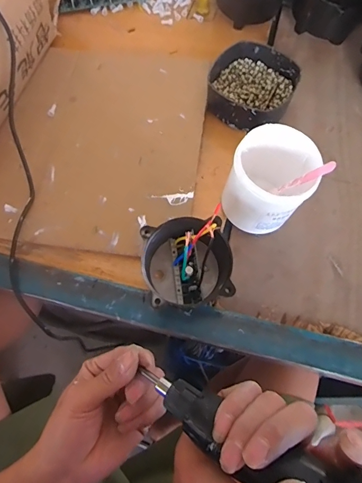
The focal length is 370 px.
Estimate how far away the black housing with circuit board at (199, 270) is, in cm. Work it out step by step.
Edges: (141, 262), (232, 262)
True span ≈ 10.4 cm
Span in the image = 232 - 141 = 91 px
Distance from the camera = focal length × true span / span in the image = 370 × 10.4 / 91 = 42.3 cm
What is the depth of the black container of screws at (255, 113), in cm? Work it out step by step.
Edges: (208, 79), (299, 79)
True span ≈ 13.5 cm
Span in the image = 299 - 208 = 91 px
Distance from the camera = focal length × true span / span in the image = 370 × 13.5 / 91 = 54.9 cm
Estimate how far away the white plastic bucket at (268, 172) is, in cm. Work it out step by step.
Edges: (269, 124), (269, 233)
True span ≈ 13.2 cm
Span in the image = 233 - 124 = 109 px
Distance from the camera = focal length × true span / span in the image = 370 × 13.2 / 109 = 44.8 cm
